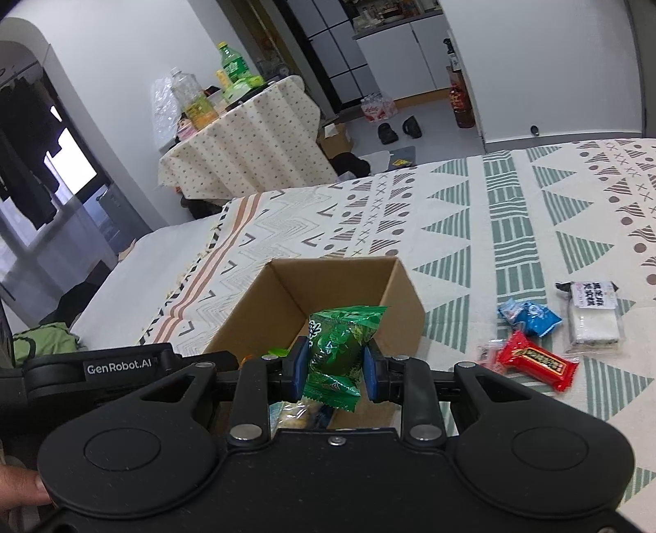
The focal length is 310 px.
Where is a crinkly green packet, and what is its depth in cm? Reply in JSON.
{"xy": [338, 349], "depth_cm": 12.7}
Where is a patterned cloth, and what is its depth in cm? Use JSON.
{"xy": [513, 229], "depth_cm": 33.6}
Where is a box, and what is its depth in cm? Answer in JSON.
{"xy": [340, 286], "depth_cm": 29.7}
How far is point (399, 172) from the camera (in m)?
0.564
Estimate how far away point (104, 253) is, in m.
2.201
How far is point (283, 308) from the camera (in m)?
0.341
